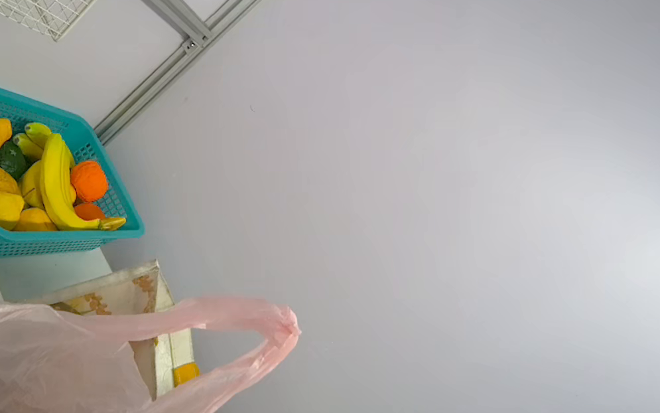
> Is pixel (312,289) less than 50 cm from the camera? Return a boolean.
false
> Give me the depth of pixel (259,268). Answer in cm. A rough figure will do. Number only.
82
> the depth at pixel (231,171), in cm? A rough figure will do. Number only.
83
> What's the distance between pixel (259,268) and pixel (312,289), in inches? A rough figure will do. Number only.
4
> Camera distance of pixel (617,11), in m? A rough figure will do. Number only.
0.76
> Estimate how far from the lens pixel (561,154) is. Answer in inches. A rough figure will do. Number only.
30
